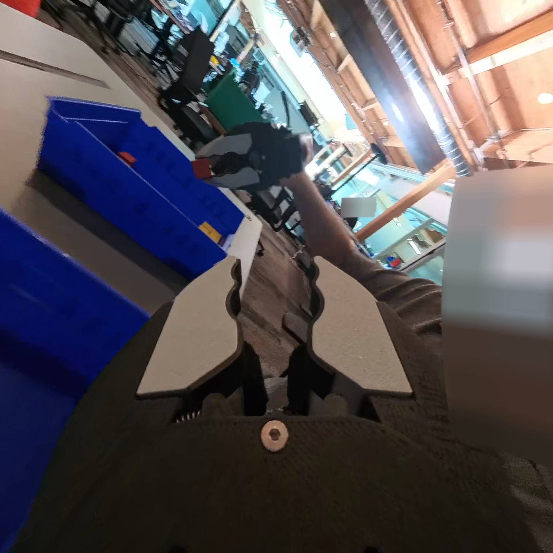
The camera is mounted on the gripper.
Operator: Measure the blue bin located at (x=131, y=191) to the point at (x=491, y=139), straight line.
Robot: 487 centimeters.
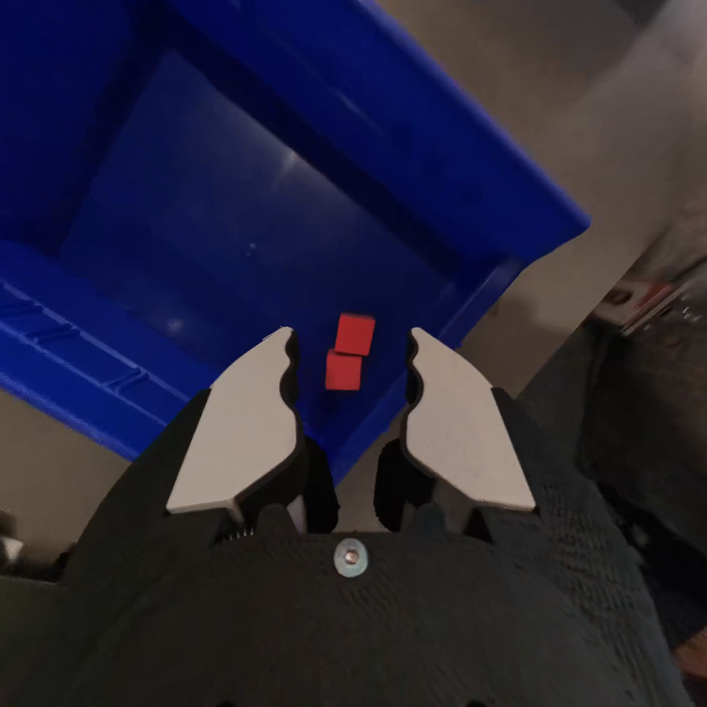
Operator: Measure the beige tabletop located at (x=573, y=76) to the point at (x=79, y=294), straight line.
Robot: 36 centimeters.
